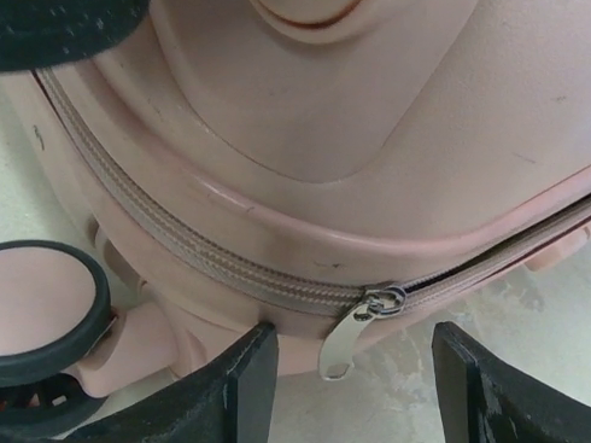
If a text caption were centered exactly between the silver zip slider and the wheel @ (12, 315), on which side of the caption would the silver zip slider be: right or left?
right
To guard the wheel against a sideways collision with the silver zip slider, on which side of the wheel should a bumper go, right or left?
right
